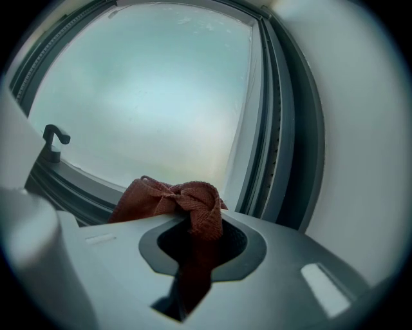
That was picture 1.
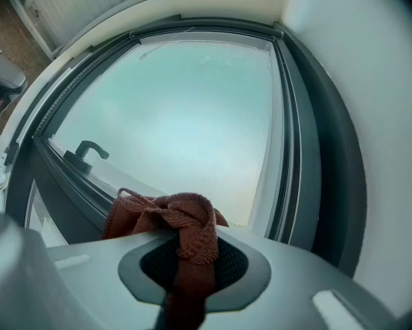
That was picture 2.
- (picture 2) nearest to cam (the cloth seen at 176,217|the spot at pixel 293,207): the cloth seen at 176,217
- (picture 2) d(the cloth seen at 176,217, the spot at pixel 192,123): 20.5 centimetres
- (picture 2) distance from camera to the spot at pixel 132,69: 35.0 centimetres
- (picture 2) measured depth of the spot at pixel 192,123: 23.3 centimetres
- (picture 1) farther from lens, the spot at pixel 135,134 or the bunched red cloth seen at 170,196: the spot at pixel 135,134
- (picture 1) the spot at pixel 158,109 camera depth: 13.7 centimetres
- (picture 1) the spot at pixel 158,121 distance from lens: 13.9 centimetres
